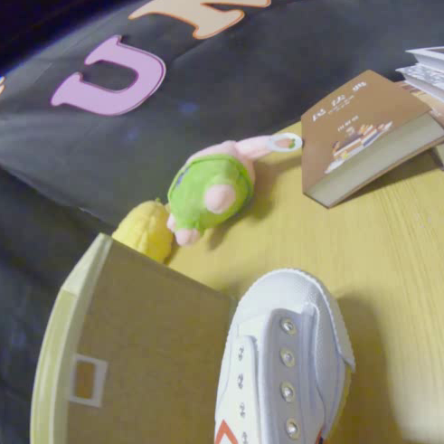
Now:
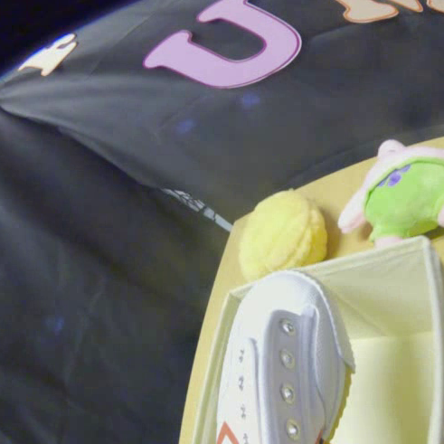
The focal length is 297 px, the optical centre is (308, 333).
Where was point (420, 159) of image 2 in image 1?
[201, 158]
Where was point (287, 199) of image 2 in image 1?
[140, 208]
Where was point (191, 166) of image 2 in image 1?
[94, 185]
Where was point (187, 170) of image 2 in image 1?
[92, 189]
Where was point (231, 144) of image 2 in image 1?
[122, 163]
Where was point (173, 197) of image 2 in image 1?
[85, 213]
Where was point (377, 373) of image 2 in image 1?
hidden
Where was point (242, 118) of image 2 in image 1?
[127, 139]
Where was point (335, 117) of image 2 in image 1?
[200, 126]
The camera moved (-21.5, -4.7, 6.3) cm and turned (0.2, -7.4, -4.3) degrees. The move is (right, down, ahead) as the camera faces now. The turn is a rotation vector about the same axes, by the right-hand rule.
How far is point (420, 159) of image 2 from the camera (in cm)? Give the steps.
Same point in image 1: (201, 158)
Lens distortion: too large to triangulate
Depth ≈ 26.8 cm
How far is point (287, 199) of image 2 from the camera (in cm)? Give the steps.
Same point in image 1: (140, 208)
Lens distortion: too large to triangulate
Depth ≈ 44.2 cm
